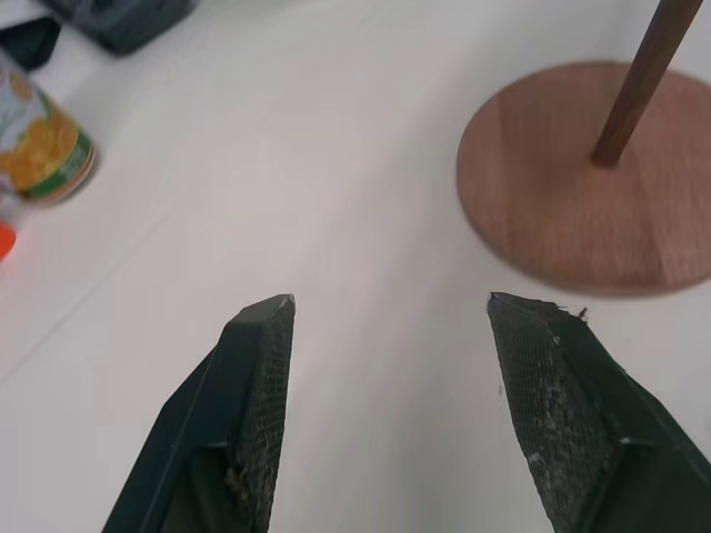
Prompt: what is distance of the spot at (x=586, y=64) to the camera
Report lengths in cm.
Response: Roughly 25.1 centimeters from the viewpoint.

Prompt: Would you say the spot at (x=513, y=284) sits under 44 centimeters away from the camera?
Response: Yes.

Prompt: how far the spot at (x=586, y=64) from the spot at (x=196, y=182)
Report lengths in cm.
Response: ~24.9 centimeters

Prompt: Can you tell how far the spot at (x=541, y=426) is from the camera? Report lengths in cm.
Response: The depth is 7.5 centimeters.

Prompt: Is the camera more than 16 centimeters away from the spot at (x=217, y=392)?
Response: No.

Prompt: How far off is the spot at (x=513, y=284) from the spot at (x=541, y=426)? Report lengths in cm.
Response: 14.6 centimeters

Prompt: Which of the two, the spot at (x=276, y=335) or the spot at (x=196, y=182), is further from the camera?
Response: The spot at (x=196, y=182) lies farther out.

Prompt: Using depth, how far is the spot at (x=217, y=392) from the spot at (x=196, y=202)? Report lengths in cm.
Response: I'd say 23.7 centimeters.

